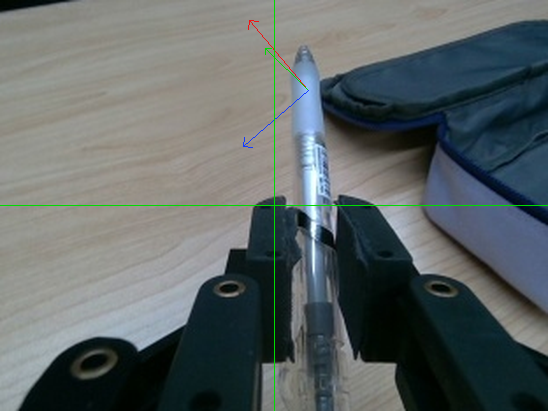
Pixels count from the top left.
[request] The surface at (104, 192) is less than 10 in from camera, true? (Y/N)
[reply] Y
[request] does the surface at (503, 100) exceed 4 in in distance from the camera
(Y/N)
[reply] Y
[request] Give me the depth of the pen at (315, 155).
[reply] 4.8 in
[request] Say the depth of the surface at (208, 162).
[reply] 9.1 in
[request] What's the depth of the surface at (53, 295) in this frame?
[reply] 6.8 in
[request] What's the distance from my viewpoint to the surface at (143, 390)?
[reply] 2.4 in
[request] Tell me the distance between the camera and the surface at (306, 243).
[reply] 3.9 in
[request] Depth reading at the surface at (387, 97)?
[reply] 9.0 in
